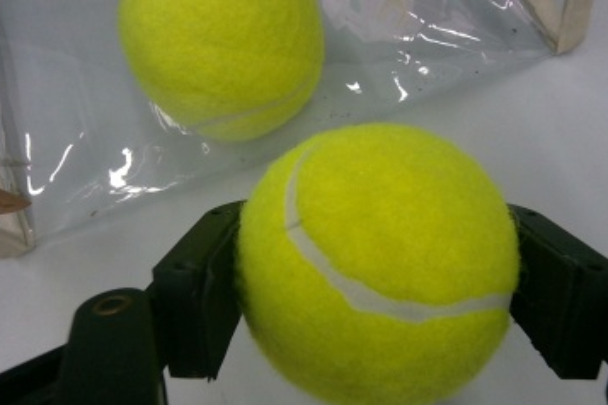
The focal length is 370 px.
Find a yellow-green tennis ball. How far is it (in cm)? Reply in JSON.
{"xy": [225, 55], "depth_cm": 10.1}
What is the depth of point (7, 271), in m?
0.15
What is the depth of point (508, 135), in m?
0.15
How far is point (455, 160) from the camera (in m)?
0.08
